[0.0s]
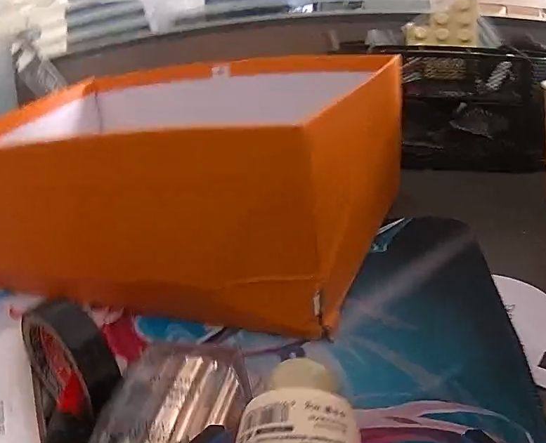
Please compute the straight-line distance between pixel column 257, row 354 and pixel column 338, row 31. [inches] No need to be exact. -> About 15 inches
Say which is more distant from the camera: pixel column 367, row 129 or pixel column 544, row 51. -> Pixel column 544, row 51
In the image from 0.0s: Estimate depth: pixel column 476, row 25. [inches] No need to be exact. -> About 18 inches
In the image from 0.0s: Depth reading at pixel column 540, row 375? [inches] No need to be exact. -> About 8 inches
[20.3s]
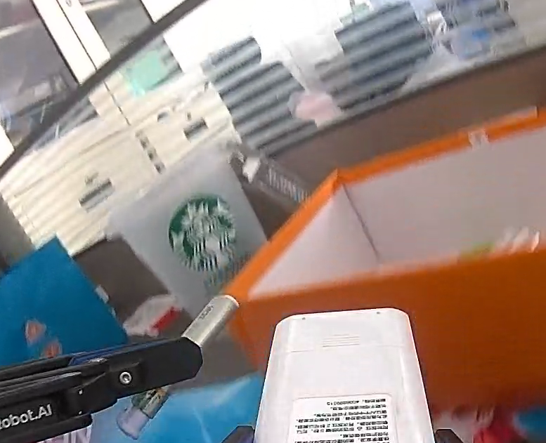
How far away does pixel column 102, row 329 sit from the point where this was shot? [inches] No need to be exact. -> About 28 inches
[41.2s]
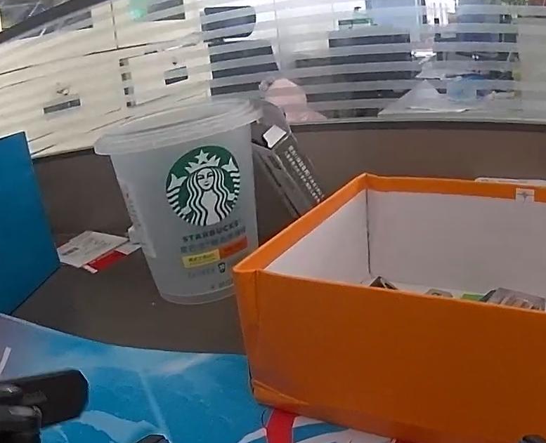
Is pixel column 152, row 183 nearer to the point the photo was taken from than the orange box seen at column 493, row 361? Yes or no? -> No
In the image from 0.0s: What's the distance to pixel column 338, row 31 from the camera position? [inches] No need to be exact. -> About 20 inches
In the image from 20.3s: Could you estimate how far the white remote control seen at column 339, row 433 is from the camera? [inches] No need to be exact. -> About 4 inches
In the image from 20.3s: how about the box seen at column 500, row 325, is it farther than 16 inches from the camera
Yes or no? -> No
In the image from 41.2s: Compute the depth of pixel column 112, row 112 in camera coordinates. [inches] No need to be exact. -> About 28 inches
